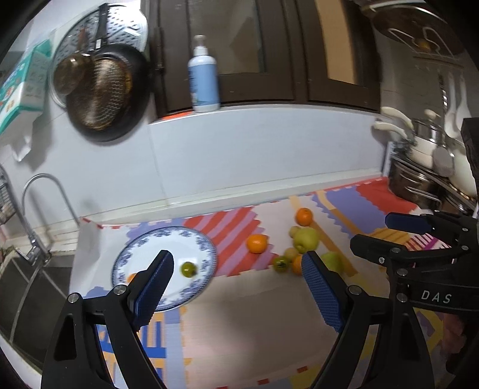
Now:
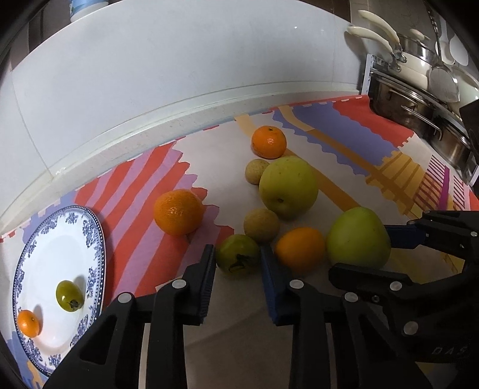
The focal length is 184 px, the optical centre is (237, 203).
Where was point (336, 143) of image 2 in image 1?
[345, 219]
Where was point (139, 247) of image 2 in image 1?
[233, 255]
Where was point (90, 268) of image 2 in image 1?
[204, 260]
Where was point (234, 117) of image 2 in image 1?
[289, 196]
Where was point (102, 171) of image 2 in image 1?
[206, 213]
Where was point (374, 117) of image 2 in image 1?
[387, 196]
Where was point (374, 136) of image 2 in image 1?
[378, 213]
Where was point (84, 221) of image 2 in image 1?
[198, 238]
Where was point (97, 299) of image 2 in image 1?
[210, 272]
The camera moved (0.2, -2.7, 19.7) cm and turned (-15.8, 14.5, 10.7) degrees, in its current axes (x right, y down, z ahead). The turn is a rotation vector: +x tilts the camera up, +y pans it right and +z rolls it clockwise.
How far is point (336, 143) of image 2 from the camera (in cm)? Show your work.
Same point in image 1: (345, 219)
Lens distortion: too large to triangulate
Depth ≈ 23.5 cm
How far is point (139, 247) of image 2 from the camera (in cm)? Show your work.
Same point in image 1: (233, 255)
Lens distortion: too large to triangulate
Depth ≈ 14.2 cm
